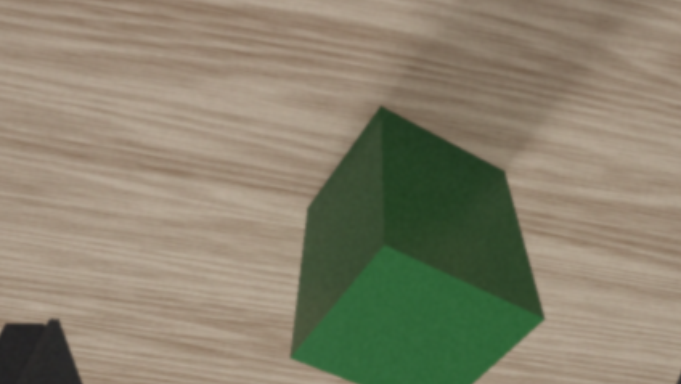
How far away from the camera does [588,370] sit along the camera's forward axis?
0.701 ft

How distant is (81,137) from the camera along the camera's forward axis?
166 mm

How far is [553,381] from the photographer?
21.7 centimetres

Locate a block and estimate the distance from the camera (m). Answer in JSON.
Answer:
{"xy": [411, 269], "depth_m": 0.124}

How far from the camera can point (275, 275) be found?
193 millimetres

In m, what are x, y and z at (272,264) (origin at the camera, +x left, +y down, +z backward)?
(0.019, 0.020, -0.190)

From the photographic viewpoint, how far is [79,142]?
0.167 meters

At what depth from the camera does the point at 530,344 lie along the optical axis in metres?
0.207

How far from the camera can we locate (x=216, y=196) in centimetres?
17.6

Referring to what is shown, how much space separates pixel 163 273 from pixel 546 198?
0.347 ft

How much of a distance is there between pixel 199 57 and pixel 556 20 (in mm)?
78

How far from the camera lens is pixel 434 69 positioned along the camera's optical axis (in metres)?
0.152

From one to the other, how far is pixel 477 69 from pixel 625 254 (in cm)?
7.1

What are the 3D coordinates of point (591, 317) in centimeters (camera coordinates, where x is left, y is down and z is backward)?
(-7.3, 3.6, -19.9)
